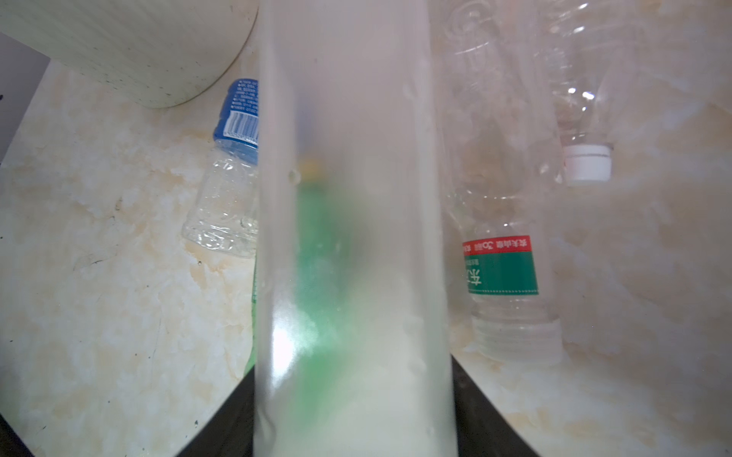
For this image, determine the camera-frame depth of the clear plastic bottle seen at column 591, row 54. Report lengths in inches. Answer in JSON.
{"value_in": 7.1}
